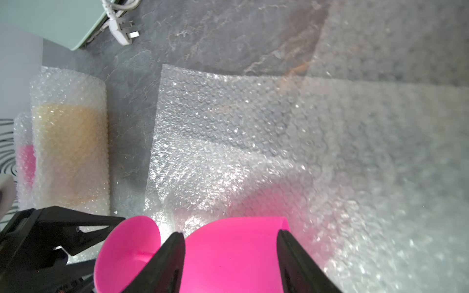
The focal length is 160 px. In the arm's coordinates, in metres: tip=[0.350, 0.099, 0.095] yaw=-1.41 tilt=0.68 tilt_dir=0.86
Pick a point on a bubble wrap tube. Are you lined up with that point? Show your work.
Bubble wrap tube: pixel (70, 184)
Going straight down, the gripper lands at: (268, 202)
Error right in the image ≈ -0.324 m
Error up in the image ≈ -0.004 m
Image right, in the arm's axes = (cos(yaw), sin(yaw)) = (cos(-1.41), sin(-1.41)) = (0.160, -0.987)
Image up, in the arm's axes = (-sin(yaw), cos(yaw)) = (0.987, 0.160)
Move = error right × image right + error up × image up = -0.324 × (0.160, -0.987) + (-0.004) × (0.987, 0.160) = (-0.056, 0.319) m
New position = tip + move = (0.350, 0.099) + (-0.056, 0.319) = (0.294, 0.418) m
Distance to move = √((-0.056)² + 0.319²) = 0.324 m
Lined up (within 0.02 m)? 0.324 ≥ 0.02, so no
